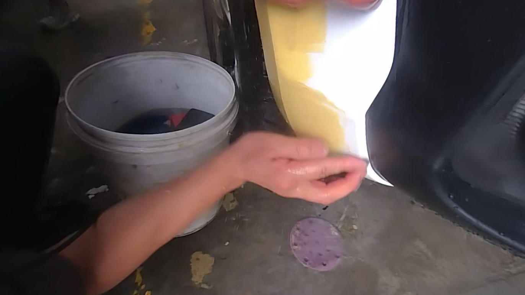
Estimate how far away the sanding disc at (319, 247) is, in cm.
67.3
